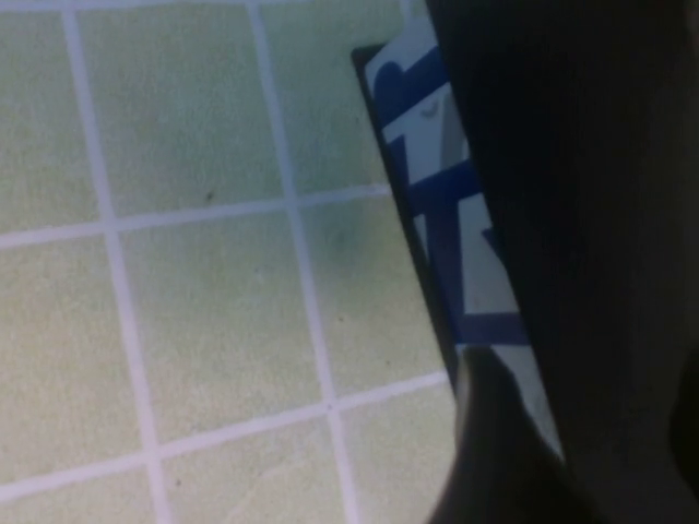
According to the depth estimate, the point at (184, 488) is 0.14 m from the camera.
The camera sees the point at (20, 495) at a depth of 0.13 m.
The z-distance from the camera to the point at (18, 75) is 0.13 m.
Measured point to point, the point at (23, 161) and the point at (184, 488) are 0.07 m apart.
